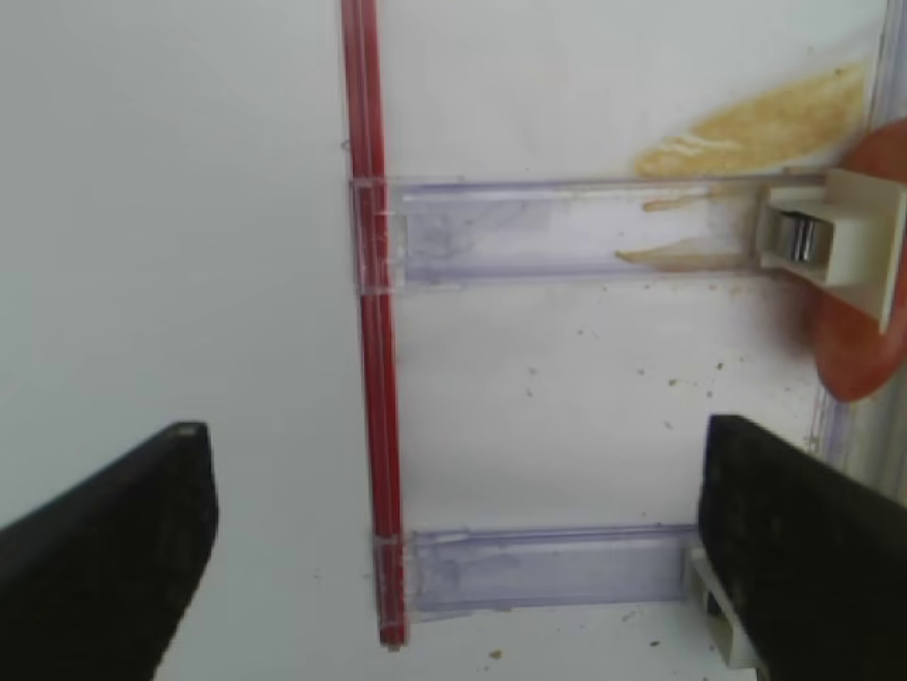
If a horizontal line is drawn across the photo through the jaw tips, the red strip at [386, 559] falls below it.
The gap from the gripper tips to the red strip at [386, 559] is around 17.2 cm.
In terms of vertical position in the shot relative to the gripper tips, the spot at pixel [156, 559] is further down.
